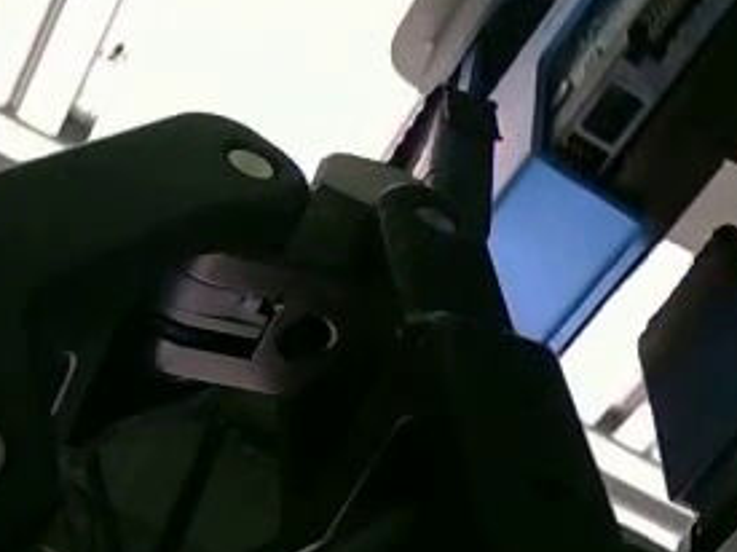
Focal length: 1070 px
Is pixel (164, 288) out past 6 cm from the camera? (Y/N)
Y.

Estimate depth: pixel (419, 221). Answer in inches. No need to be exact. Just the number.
4

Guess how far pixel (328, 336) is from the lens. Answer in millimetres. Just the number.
108

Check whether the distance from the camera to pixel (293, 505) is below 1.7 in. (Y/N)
N.

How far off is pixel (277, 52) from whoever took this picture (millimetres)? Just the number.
315

